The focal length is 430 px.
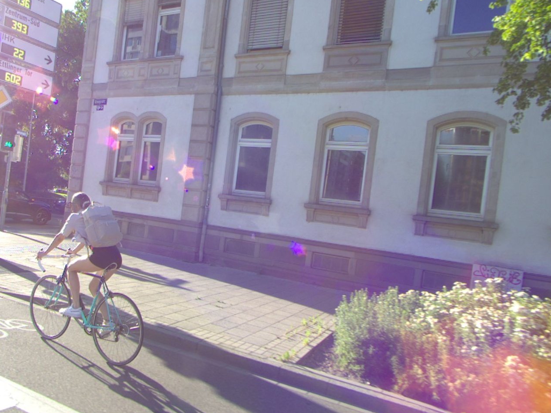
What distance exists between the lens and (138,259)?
4.06 metres

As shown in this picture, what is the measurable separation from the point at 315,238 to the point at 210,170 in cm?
330

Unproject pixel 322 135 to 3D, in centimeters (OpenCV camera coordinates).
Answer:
(108, -161, 1043)

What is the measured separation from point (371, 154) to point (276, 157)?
90.2 inches

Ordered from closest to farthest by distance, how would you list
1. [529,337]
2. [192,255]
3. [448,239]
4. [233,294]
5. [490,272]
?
[529,337] → [233,294] → [490,272] → [448,239] → [192,255]

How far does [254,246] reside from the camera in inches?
438

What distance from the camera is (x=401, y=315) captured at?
526 centimetres

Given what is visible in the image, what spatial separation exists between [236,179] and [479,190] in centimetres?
563

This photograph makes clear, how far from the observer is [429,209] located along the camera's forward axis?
958 centimetres

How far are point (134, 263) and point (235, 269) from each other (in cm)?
696

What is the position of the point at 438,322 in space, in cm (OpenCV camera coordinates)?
(156, 109, 436)

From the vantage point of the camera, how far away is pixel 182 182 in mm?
11767

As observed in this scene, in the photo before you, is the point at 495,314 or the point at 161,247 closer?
the point at 495,314

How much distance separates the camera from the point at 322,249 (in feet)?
33.5

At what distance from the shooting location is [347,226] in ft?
33.1

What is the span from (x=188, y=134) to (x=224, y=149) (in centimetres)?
114

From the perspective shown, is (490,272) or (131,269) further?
(490,272)

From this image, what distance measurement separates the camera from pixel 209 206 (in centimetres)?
1145

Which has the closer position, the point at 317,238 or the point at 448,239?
the point at 448,239

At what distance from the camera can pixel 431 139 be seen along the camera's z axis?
31.2 ft

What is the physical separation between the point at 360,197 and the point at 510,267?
3194 mm

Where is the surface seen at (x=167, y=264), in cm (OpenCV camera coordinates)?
(-273, 140, 1051)

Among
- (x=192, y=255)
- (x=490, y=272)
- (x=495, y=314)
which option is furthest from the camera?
(x=192, y=255)
